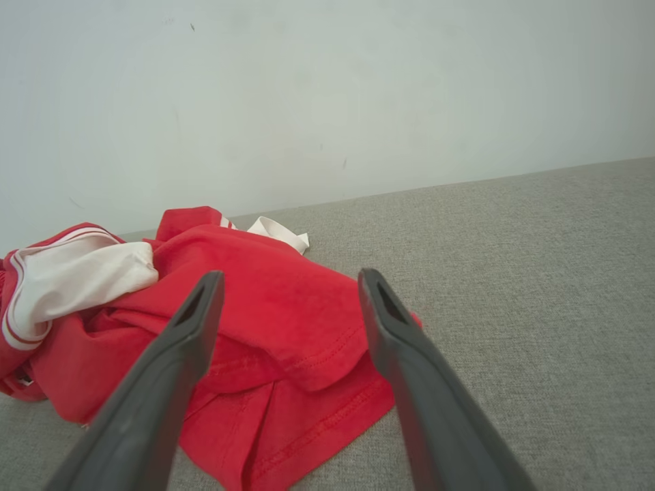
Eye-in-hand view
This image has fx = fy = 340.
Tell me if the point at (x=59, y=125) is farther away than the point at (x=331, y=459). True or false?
True.
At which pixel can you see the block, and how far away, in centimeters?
I can't see the block here.
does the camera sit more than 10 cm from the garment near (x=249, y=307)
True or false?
True.
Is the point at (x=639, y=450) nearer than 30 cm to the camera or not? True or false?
True.
